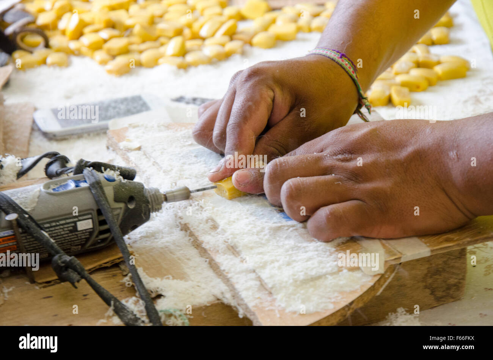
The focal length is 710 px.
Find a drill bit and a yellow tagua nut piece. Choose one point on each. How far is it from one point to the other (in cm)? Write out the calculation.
Drill bit: pixel (182, 193), depth ≈ 49.8 cm
Yellow tagua nut piece: pixel (228, 189), depth ≈ 52.1 cm
Gap in the image plane ≈ 3.2 cm
Depth gap = 52.1 − 49.8 = 2.3 cm
Distance = √(gap in the image plane² + depth gap²) = √(3.2² + 2.3²) = 3.9 cm
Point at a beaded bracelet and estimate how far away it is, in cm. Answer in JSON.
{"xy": [349, 71], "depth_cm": 58.9}
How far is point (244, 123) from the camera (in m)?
0.535
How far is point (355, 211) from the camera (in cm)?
47.1
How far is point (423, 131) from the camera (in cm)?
48.8
